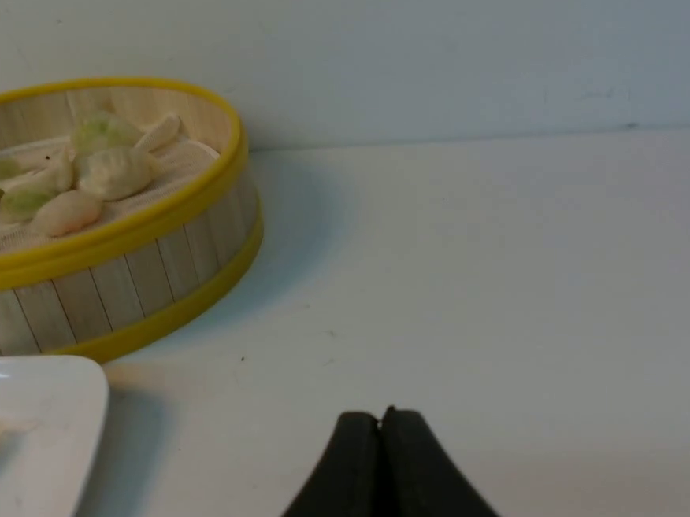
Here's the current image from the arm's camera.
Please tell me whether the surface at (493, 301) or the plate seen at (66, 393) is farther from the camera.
the surface at (493, 301)
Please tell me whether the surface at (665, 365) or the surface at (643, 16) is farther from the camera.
the surface at (643, 16)
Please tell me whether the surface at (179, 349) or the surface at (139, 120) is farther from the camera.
the surface at (139, 120)
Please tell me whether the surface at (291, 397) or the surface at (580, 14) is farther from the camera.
the surface at (580, 14)
